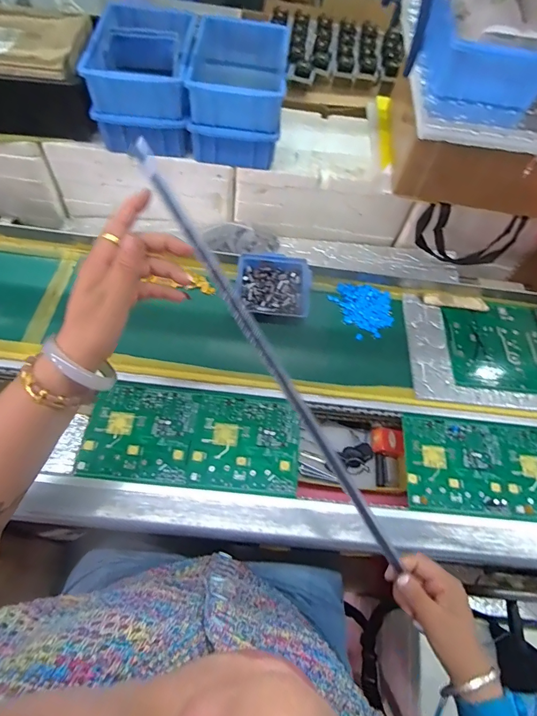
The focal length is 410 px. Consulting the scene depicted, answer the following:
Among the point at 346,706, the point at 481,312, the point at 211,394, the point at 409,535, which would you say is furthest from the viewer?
the point at 481,312

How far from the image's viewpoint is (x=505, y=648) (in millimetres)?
567

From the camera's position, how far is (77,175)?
66.7cm

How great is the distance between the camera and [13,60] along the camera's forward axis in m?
0.559

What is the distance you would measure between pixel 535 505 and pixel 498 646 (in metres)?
0.237

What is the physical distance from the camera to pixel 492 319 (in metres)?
0.624

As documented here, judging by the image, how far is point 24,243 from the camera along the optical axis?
628mm

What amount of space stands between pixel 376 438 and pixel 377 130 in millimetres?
512

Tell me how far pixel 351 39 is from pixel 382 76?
95 mm

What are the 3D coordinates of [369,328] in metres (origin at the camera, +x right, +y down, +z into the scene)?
(0.148, -0.043, 0.594)

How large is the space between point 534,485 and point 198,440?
1.422ft

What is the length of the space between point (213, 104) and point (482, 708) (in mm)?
721

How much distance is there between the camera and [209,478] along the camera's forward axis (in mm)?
489

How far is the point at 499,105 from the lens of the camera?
0.480 meters

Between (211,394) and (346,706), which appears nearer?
(346,706)

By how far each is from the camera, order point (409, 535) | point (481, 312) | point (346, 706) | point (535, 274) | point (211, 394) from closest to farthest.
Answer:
point (346, 706) → point (409, 535) → point (211, 394) → point (481, 312) → point (535, 274)

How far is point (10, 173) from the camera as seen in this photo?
0.669m

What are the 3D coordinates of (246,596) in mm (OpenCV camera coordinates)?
(-22, 234, 398)

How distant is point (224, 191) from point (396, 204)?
11.51 inches

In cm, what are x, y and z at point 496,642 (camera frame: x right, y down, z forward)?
(32.8, 41.0, 58.6)

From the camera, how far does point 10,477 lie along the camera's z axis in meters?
0.352

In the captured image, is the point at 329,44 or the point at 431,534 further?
the point at 329,44
